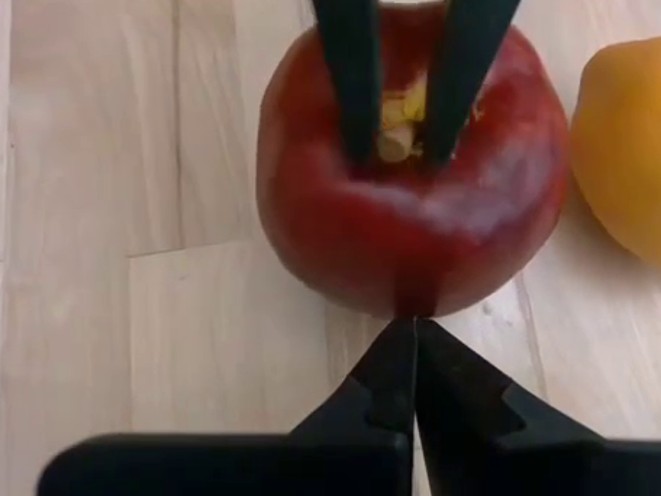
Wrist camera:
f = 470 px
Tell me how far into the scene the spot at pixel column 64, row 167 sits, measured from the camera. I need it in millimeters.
190 mm, roughly.
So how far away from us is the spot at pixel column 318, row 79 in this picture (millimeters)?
About 91 mm from the camera.
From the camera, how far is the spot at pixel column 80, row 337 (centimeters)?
The depth is 17.3 cm.
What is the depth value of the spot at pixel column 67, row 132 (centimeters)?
Around 19.4 cm.
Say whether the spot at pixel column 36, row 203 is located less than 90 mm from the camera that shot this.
No.
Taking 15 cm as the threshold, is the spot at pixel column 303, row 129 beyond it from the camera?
No.
